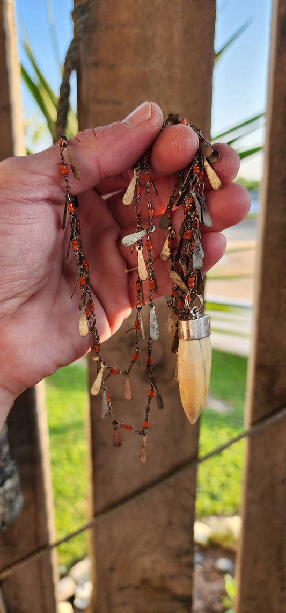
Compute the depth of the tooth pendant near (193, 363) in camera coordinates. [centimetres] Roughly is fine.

22cm.

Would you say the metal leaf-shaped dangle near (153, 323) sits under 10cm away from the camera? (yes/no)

No.

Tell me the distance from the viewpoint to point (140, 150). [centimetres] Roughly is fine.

23cm.

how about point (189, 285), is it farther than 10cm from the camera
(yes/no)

Yes.

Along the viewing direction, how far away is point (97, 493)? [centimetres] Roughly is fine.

34cm.

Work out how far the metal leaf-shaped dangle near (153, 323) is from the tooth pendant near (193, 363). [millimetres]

28mm.

